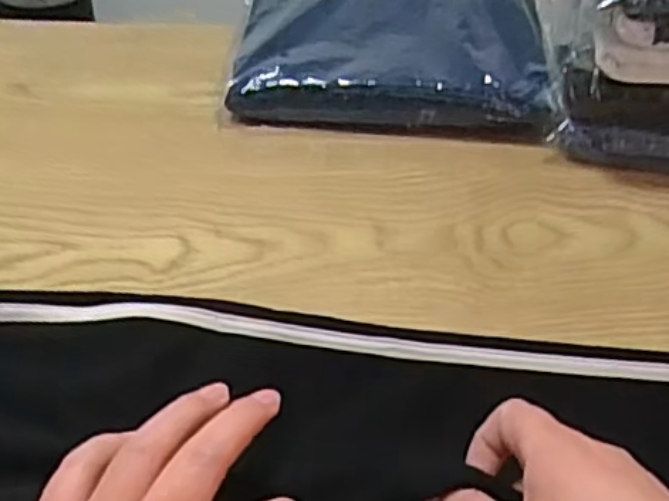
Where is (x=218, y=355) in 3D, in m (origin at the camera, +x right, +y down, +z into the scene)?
(-0.058, 0.052, 0.404)

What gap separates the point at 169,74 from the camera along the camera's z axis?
2.293ft

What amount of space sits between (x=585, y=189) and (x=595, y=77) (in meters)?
0.08

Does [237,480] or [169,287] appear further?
[169,287]

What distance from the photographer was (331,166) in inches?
23.05

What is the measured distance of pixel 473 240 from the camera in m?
0.54

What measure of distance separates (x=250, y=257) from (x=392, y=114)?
0.593ft

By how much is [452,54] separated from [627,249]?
0.683 feet

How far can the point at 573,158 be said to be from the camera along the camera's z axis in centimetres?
61.6

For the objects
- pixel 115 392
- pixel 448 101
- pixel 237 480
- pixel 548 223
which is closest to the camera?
pixel 237 480

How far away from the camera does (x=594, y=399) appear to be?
16.23 inches

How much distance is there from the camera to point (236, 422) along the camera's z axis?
0.30m

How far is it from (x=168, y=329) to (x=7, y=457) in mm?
94

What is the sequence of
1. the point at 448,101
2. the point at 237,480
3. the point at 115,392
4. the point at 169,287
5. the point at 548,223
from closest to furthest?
1. the point at 237,480
2. the point at 115,392
3. the point at 169,287
4. the point at 548,223
5. the point at 448,101

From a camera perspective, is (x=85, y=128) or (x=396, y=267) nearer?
(x=396, y=267)

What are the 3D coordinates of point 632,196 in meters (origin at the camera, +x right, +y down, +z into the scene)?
(0.216, -0.039, 0.586)

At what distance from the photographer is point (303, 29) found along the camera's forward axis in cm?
67.2

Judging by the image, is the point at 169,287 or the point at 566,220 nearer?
the point at 169,287

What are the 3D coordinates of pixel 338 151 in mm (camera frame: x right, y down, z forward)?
(3, -73, 601)

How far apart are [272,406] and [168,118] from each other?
0.38 m

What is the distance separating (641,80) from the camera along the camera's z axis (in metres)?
0.56

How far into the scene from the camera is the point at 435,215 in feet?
1.81

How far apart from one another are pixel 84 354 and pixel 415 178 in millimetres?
275
